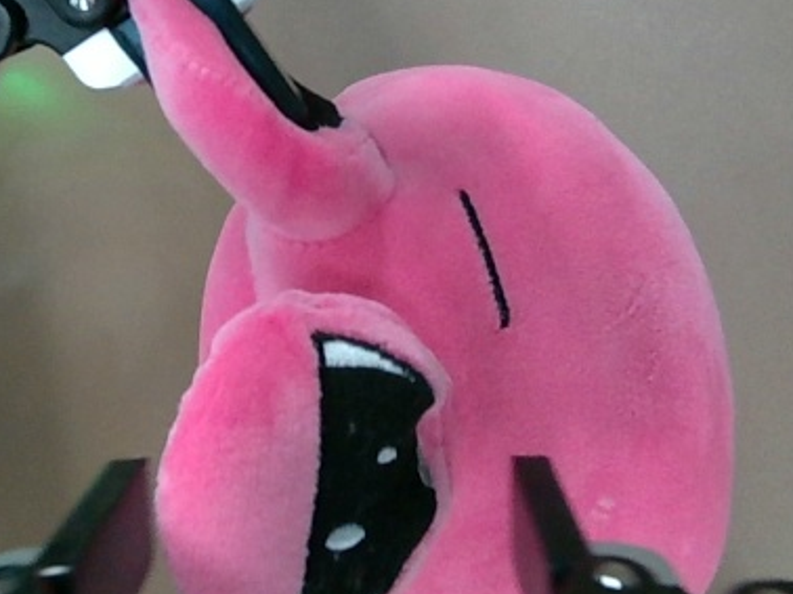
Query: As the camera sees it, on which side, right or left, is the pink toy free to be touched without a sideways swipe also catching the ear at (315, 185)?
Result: right
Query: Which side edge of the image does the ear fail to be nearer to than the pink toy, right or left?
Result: right
